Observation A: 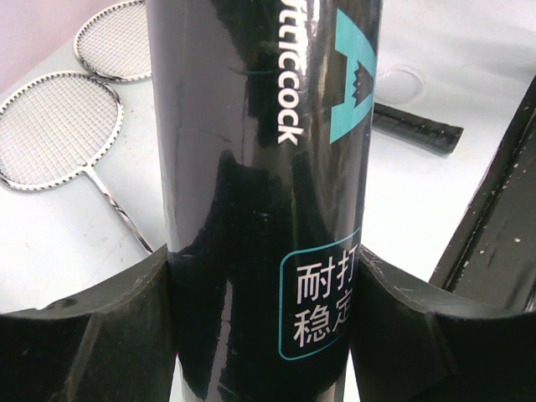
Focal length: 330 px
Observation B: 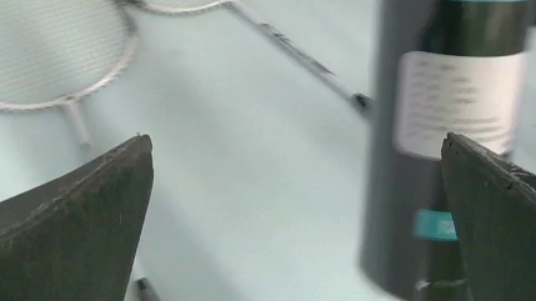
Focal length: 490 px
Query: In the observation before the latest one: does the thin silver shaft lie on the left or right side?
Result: Left.
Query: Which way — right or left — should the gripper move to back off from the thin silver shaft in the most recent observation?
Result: Left.
